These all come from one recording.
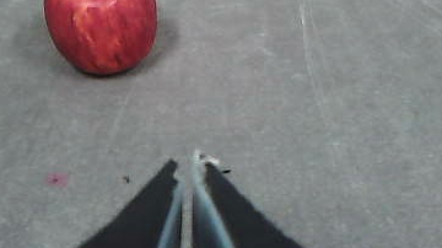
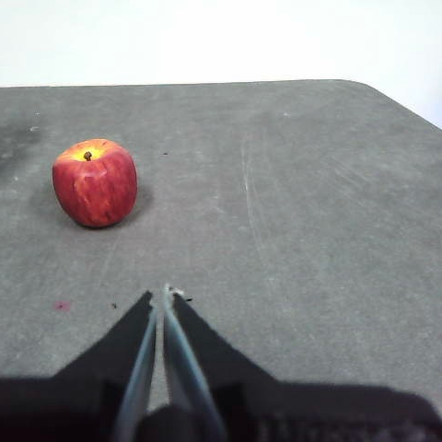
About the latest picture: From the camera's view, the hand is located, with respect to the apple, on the right.
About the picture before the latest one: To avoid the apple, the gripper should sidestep right.
